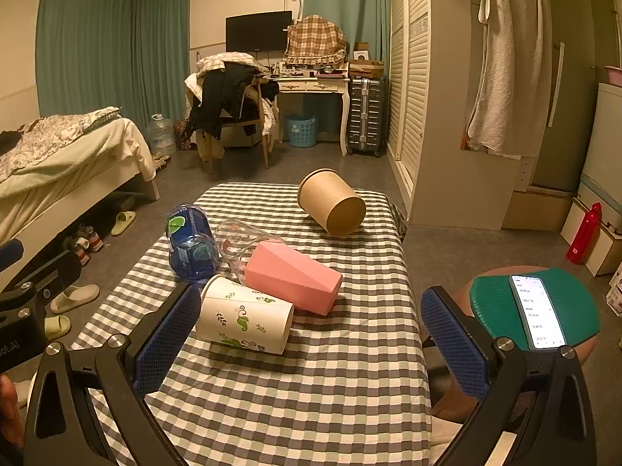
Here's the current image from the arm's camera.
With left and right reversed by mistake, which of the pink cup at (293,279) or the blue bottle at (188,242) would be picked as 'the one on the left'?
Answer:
the pink cup
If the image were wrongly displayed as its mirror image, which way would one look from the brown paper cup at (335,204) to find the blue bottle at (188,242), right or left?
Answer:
right
